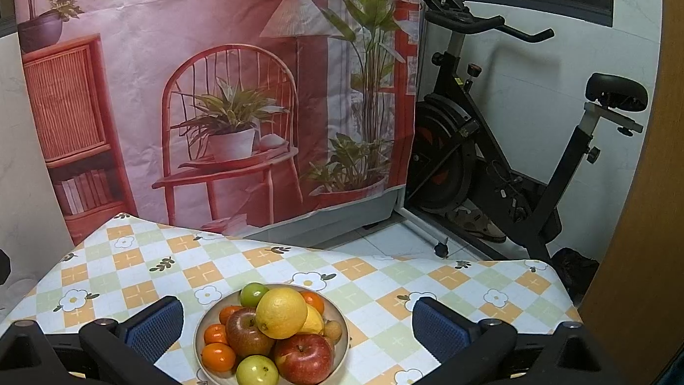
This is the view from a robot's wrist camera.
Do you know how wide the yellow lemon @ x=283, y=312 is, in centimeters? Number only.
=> 6
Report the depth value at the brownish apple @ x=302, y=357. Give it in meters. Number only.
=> 0.38
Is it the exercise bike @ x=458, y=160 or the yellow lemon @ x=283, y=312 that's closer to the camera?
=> yellow lemon
